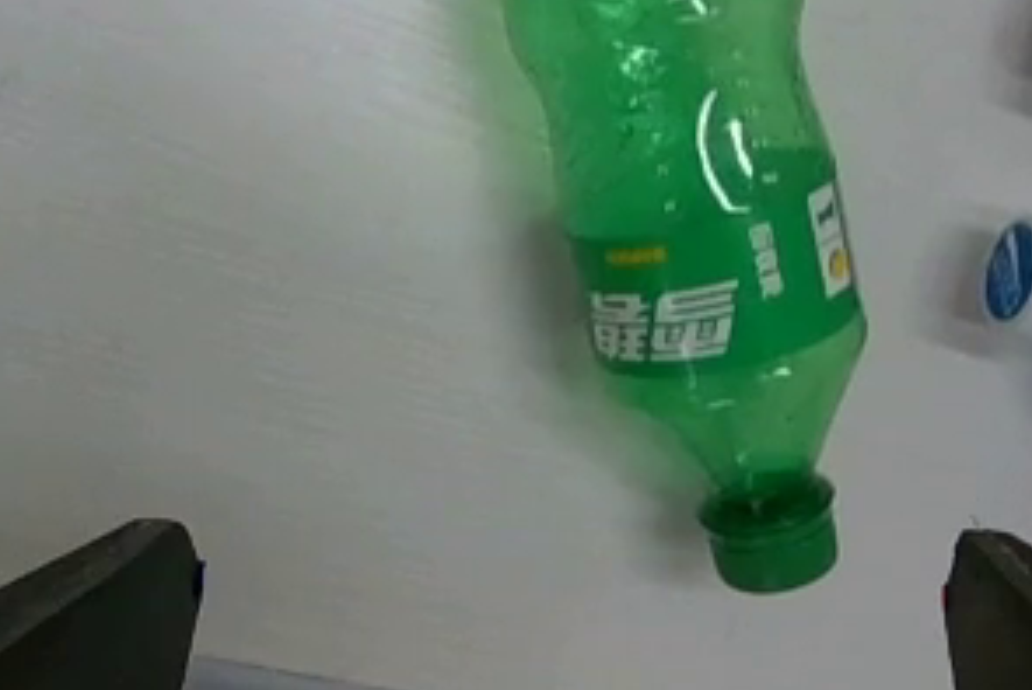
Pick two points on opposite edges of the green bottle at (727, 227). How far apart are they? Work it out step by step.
Real span ~ 5.5 cm
Endpoints: (577, 265), (839, 199)
Apparent span = sqrt((839 - 577)**2 + (265 - 199)**2) = 270 px
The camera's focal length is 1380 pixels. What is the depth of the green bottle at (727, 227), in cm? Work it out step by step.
Distance from the camera = focal length * real span / apparent span = 1380 * 5.5 / 270 = 28.1 cm
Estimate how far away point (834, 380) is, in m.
0.294
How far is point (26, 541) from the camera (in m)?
0.305
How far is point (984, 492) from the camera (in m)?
0.377
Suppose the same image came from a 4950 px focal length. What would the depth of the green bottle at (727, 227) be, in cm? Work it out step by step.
Distance from the camera = focal length * real span / apparent span = 4950 * 5.5 / 270 = 100.8 cm
